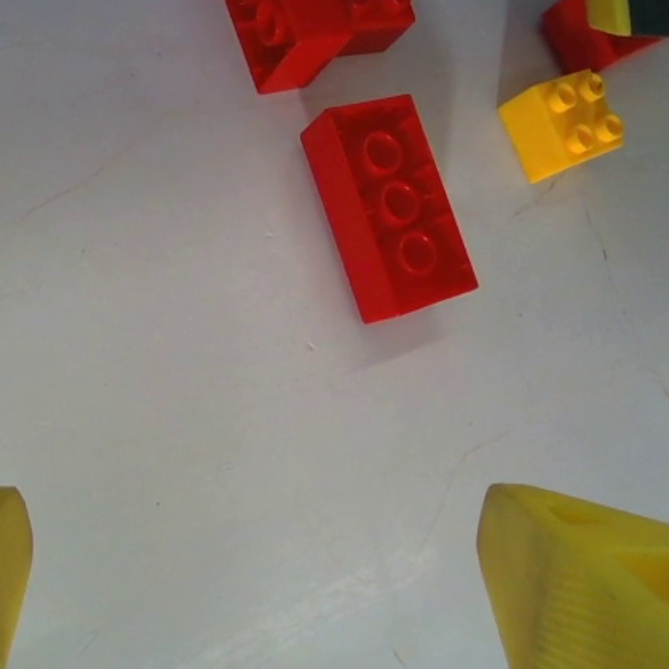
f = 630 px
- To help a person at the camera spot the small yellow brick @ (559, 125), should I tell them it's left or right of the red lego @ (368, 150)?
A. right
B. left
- A
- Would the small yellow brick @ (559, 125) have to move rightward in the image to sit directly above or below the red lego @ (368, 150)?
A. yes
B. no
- B
